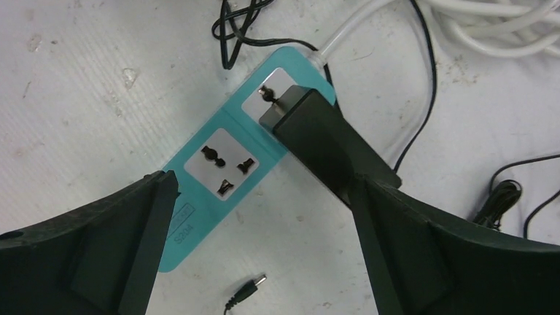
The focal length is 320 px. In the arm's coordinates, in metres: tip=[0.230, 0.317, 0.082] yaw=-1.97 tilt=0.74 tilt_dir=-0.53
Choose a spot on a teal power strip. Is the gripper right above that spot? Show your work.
Teal power strip: pixel (215, 187)
Where the gripper would land: (254, 159)
Gap right in the picture ≈ -0.024 m
Gap up in the picture ≈ -0.018 m
Picture right, in the arm's axes = (cos(yaw), sin(yaw)) = (cos(-1.97), sin(-1.97)) = (-0.389, -0.921)
Picture up, in the arm's axes = (-sin(yaw), cos(yaw)) = (0.921, -0.389)
Move = gap right * picture right + gap up * picture up = -0.024 * (-0.389, -0.921) + (-0.018) * (0.921, -0.389) = (-0.007, 0.029) m
New position = tip + move = (0.230, 0.317) + (-0.007, 0.029) = (0.223, 0.346) m
Distance to move = sqrt((-0.007)^2 + 0.029^2) = 0.030 m
Lined up (within 0.02 m)? 0.030 >= 0.02, so no
